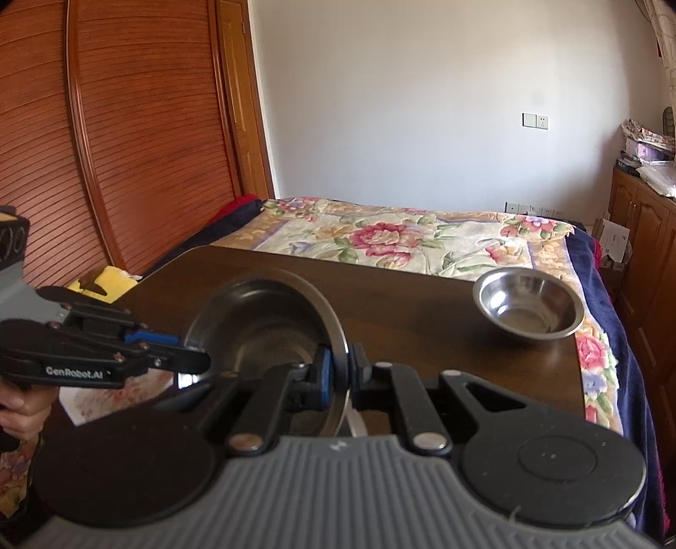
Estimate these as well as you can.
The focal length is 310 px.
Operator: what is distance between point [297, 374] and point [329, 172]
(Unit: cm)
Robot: roughly 228 centimeters
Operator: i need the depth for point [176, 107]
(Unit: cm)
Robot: roughly 98 centimeters
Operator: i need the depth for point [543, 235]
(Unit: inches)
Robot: roughly 40 inches
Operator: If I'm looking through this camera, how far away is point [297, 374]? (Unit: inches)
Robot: roughly 4 inches
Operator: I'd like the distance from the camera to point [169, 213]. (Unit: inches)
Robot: roughly 42 inches
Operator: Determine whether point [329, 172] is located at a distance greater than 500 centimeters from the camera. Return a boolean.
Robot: false
